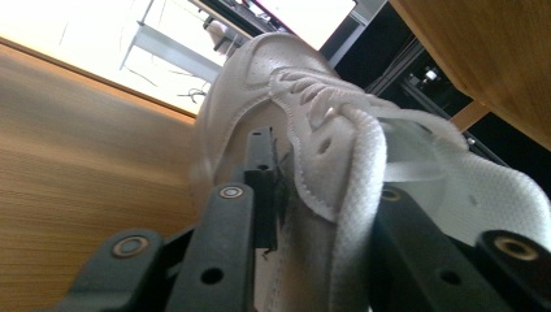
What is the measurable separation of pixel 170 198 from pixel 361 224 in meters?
0.133

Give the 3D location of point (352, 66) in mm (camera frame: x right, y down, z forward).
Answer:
(403, -467, 1471)

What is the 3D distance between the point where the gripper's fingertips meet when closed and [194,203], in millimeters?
93

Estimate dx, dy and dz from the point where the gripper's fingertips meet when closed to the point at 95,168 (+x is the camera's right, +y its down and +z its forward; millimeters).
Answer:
(-108, -1, 40)

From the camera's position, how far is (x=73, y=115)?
0.558 feet

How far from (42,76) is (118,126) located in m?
0.053

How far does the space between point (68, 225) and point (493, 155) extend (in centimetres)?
129.0

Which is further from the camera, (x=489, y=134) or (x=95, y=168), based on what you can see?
(x=489, y=134)

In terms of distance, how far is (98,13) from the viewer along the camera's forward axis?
198.9 cm

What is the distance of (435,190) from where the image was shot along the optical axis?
9.3cm

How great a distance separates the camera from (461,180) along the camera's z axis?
9.0cm

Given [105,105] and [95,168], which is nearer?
[95,168]

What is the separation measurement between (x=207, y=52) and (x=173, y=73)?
0.457m

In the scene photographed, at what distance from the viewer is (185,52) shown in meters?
1.663

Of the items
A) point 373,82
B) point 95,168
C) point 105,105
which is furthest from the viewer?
point 373,82

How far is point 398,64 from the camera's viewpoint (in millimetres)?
1330

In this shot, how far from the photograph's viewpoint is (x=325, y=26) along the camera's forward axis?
152.8cm

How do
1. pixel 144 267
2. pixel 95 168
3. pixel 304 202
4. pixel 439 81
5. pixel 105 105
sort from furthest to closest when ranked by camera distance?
pixel 439 81 > pixel 105 105 > pixel 95 168 > pixel 304 202 > pixel 144 267

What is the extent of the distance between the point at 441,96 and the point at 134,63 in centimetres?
183.0

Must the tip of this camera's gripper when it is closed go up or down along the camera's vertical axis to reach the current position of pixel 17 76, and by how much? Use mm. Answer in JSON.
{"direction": "up", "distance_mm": 55}

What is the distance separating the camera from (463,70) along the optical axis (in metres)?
0.275

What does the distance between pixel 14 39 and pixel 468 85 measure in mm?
393

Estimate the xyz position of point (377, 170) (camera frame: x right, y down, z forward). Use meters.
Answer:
(0.028, 0.004, 0.079)

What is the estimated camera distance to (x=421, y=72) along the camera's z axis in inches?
50.06

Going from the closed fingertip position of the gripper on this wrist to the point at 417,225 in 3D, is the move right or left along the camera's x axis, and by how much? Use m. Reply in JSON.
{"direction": "right", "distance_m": 0.022}

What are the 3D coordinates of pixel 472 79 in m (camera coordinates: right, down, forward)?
(0.197, -0.077, 0.280)

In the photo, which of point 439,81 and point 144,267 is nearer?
point 144,267
